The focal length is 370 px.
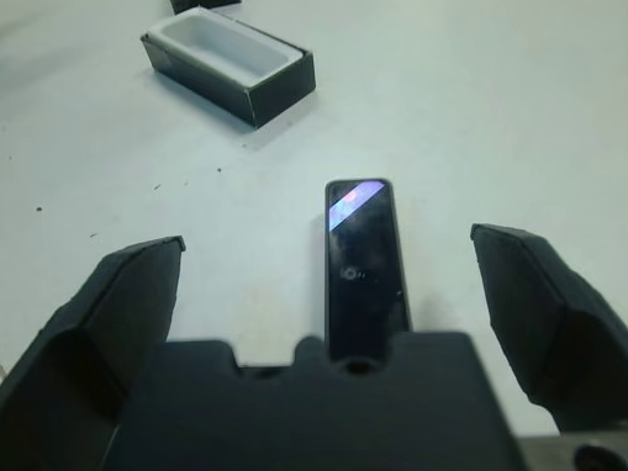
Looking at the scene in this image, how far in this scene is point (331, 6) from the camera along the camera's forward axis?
28.6 centimetres

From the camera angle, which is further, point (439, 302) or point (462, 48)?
point (462, 48)

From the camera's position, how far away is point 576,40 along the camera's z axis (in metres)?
0.228

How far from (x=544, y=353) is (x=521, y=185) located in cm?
10.8

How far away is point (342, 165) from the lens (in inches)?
7.15

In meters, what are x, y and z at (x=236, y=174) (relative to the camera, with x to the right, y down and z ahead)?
(-0.039, -0.030, 0.184)

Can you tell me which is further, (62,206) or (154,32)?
(154,32)

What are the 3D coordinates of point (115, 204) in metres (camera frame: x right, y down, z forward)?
(-0.095, -0.015, 0.179)

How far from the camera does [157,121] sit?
21.7cm

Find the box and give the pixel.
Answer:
(230, 61)

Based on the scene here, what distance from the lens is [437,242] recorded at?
0.149m

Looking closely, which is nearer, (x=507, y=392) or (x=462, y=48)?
(x=507, y=392)

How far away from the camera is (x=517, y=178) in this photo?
6.50 inches

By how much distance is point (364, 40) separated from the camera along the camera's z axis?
0.252 meters

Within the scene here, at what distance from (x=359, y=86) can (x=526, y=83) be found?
9.3cm

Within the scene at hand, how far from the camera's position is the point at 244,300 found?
5.55 inches

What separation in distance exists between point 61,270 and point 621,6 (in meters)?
0.374

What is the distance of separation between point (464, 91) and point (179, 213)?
0.167 meters
